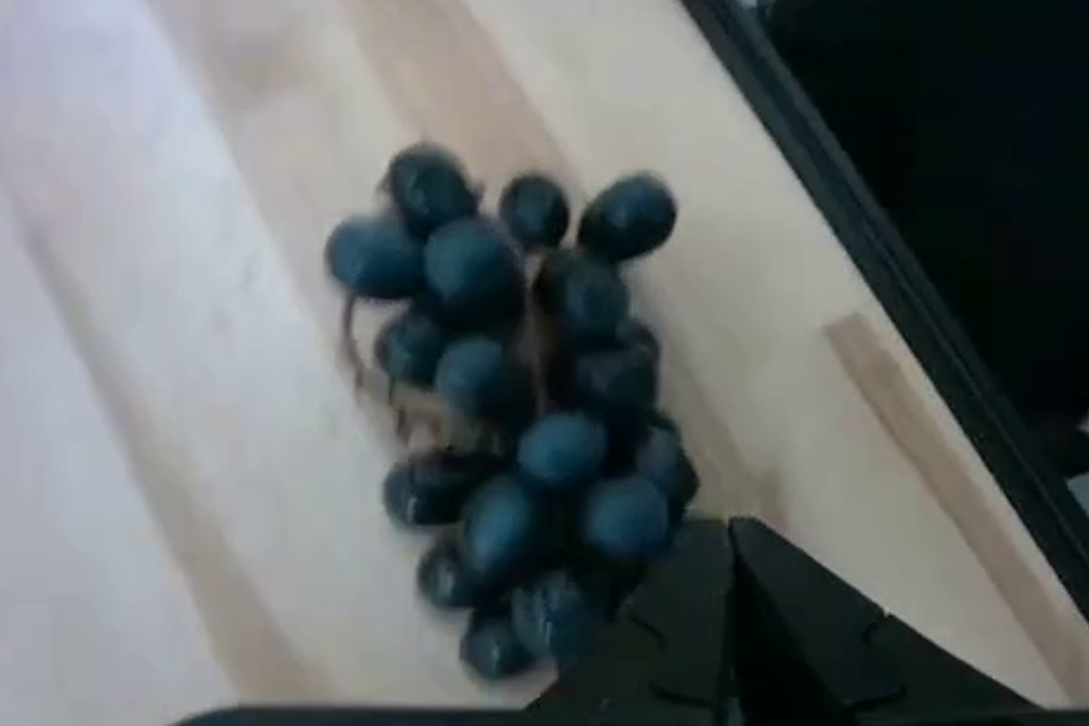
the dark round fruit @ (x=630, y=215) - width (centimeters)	2.0
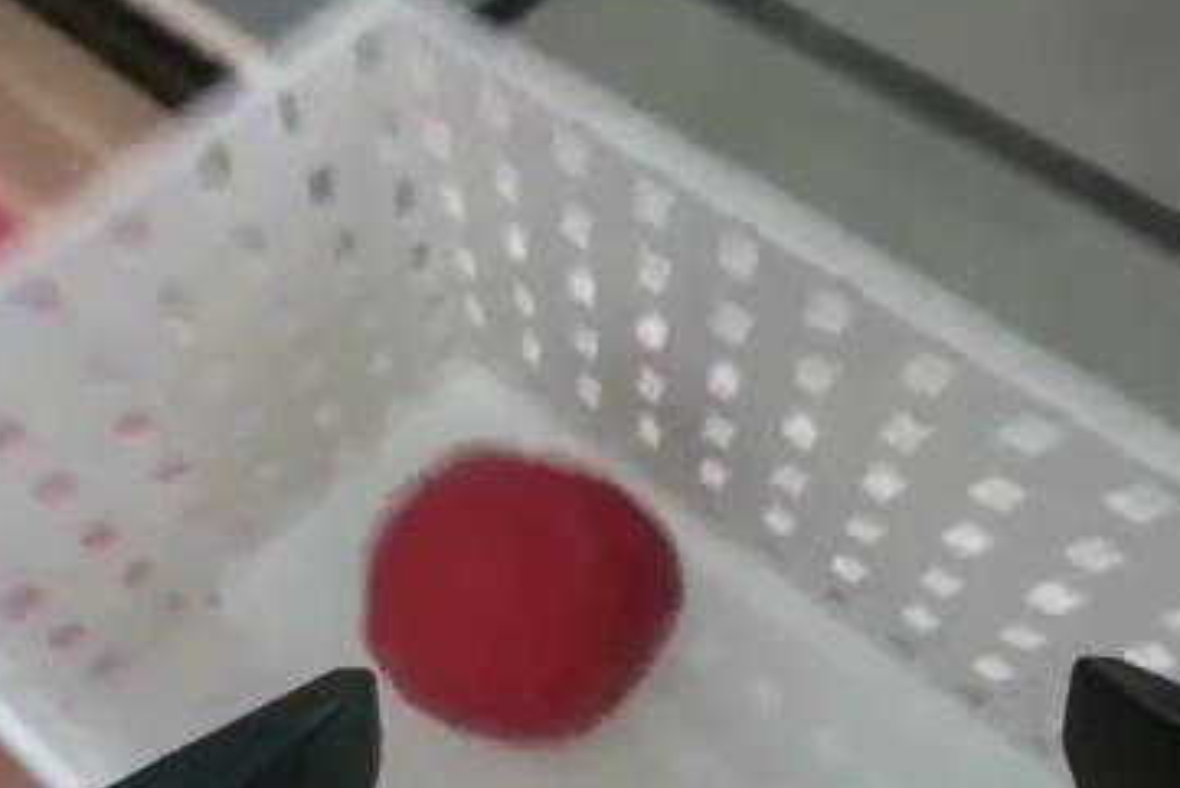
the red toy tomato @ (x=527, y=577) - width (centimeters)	6.2
